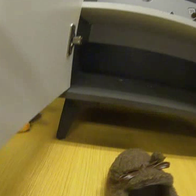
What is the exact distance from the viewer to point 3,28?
0.122 metres

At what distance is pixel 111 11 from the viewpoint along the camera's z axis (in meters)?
0.306

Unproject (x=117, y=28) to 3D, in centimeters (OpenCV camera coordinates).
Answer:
(5.8, -26.5, 52.1)

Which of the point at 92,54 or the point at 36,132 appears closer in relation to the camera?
the point at 36,132

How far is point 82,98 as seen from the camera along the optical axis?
35.8 centimetres

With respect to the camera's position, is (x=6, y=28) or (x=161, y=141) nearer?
(x=6, y=28)

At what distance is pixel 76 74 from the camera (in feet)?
1.663

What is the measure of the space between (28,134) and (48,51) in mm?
243

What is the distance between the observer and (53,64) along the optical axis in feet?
0.841

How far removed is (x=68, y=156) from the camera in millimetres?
312

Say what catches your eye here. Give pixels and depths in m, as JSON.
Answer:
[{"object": "wooden floor", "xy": [31, 177], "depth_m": 0.248}, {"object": "shoe cabinet", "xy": [159, 96], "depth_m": 0.406}]

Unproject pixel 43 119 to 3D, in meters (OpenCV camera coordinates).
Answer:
(-0.152, 0.062, 0.452)

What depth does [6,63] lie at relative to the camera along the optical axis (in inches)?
5.72

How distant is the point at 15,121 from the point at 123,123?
33.4 cm

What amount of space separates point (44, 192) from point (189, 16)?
28.82 inches

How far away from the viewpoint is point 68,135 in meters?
0.385

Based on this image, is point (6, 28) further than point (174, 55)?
No

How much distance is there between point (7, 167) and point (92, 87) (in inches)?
10.74
